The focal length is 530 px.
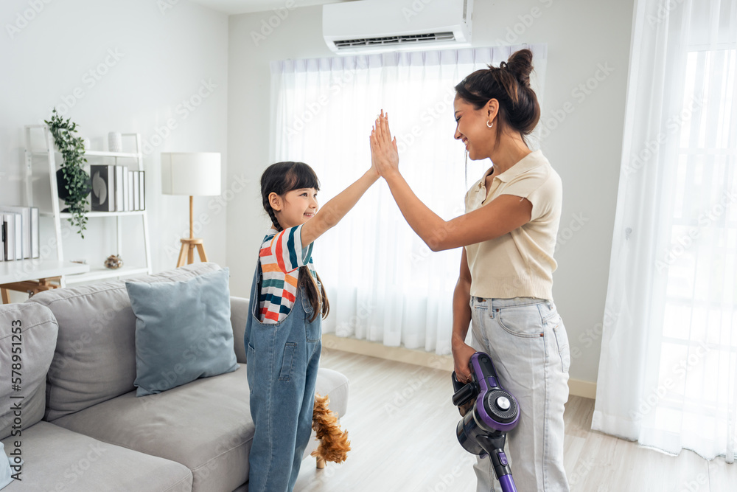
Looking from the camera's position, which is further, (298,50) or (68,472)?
(298,50)

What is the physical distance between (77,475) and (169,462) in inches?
9.7

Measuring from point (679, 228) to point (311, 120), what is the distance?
2.59 metres

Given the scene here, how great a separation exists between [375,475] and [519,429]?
4.28 ft

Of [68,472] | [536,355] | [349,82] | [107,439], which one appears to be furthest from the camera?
[349,82]

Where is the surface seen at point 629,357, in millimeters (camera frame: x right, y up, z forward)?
(1346, -573, 2746)

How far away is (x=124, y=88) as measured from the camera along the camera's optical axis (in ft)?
12.1

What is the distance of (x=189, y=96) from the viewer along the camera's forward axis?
422cm

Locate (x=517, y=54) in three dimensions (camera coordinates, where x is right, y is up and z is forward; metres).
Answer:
(0.37, 0.48, 1.33)

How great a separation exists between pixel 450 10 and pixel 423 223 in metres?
2.48

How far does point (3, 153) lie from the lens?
304 centimetres

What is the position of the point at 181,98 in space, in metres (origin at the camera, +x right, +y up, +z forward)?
(-1.45, 1.15, 4.15)

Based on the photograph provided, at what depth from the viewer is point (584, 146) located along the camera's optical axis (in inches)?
129

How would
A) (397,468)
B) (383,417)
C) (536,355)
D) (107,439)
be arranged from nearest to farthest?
(536,355), (107,439), (397,468), (383,417)

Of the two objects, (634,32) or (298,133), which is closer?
(634,32)

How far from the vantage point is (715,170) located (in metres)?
2.57

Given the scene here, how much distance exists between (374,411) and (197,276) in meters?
1.34

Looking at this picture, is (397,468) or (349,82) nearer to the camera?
(397,468)

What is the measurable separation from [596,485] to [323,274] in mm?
2398

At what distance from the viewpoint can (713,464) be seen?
2555mm

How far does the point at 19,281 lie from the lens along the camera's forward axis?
267 cm

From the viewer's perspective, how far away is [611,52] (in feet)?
10.3

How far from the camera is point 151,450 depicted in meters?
1.69
